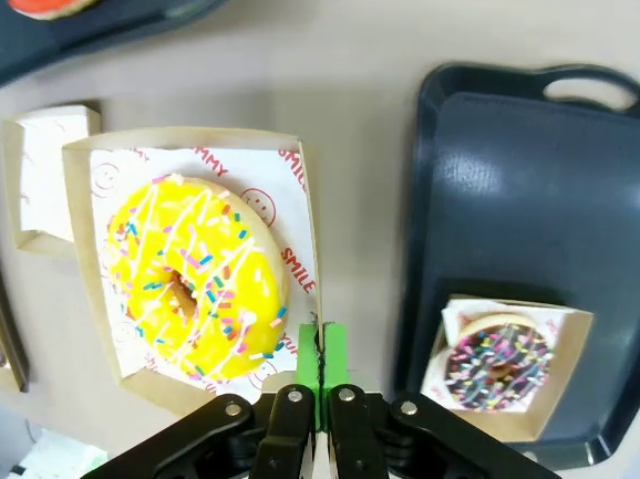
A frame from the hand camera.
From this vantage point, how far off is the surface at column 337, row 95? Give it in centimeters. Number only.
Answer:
28.7
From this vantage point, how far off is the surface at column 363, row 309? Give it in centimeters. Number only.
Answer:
33.9
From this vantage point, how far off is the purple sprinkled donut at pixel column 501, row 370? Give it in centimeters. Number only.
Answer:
28.5
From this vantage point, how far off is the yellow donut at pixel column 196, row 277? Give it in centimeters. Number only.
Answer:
14.9
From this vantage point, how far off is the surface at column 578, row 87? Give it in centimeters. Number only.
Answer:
25.0
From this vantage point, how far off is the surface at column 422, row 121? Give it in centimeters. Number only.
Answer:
26.1
